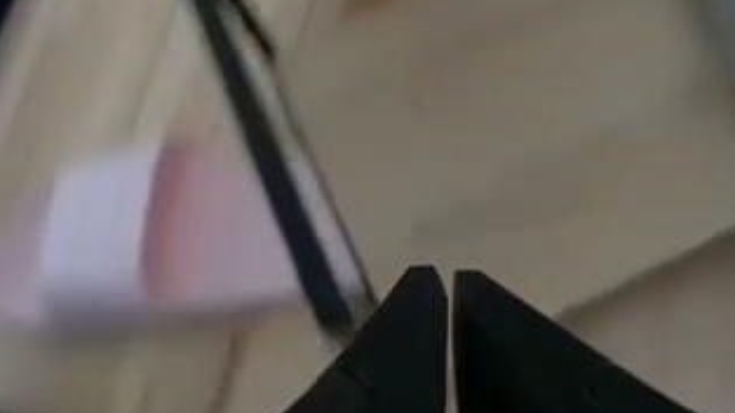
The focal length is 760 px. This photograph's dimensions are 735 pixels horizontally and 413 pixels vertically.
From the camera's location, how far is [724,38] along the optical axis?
14.21 inches

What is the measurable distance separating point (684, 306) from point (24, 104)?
425 mm

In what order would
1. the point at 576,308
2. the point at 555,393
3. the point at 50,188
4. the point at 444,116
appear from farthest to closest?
the point at 50,188
the point at 444,116
the point at 576,308
the point at 555,393

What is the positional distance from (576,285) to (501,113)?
3.74 inches

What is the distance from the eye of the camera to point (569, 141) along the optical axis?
37.1cm

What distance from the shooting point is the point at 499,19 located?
40.5 cm

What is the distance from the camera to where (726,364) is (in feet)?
1.187

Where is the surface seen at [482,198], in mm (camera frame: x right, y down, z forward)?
(56, -4, 369)

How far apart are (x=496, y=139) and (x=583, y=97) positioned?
0.159 feet

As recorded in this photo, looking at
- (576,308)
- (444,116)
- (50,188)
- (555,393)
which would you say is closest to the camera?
(555,393)

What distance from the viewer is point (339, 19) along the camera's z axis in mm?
481

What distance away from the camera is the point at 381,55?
412 mm

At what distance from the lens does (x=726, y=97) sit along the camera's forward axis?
362 mm

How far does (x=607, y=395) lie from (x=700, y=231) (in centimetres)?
30.3

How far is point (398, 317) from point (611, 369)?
0.025 metres

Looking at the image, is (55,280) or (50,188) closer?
(55,280)

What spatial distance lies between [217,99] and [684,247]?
28.7 centimetres

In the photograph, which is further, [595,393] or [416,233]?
[416,233]

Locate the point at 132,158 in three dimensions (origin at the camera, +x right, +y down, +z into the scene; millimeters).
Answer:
(-126, -26, 409)

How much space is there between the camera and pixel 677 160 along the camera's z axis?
35.6 cm

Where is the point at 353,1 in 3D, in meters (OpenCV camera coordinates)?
(-0.009, -0.132, 0.484)

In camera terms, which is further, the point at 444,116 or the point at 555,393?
the point at 444,116

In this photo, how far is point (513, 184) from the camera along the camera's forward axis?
14.54 inches
